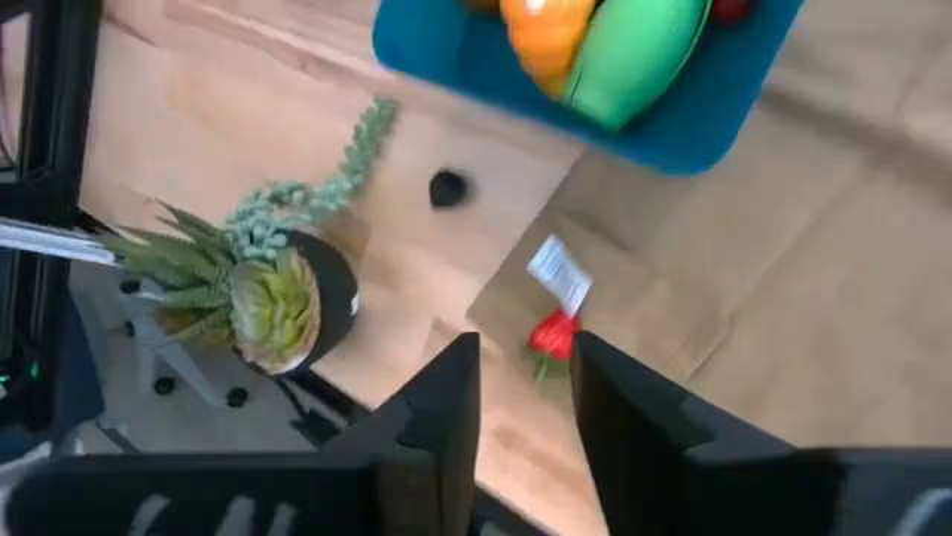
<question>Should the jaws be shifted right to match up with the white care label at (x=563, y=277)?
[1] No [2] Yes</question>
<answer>[2]</answer>
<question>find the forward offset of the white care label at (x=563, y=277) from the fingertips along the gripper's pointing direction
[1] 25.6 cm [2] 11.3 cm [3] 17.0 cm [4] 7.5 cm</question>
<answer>[3]</answer>
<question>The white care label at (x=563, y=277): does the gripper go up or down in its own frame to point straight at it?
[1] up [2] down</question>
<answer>[2]</answer>
